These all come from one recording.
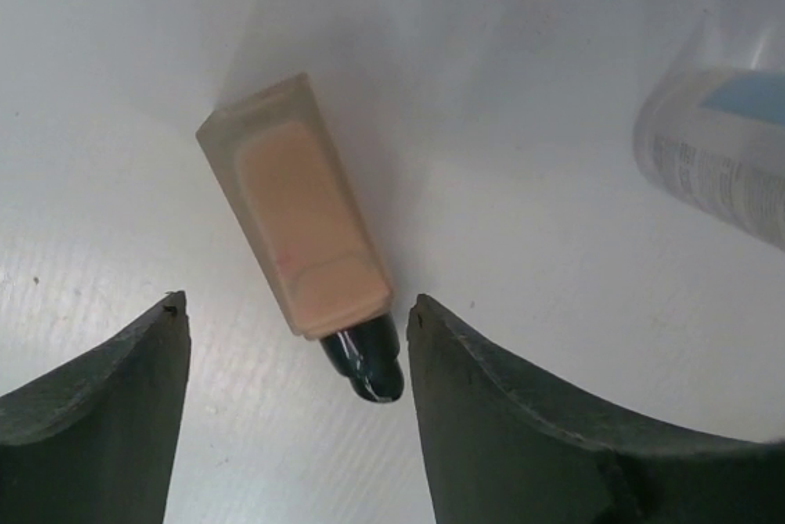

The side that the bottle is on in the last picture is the left.
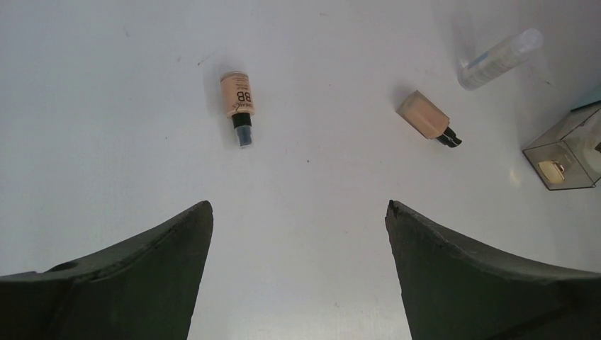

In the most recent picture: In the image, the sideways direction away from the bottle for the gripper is left.
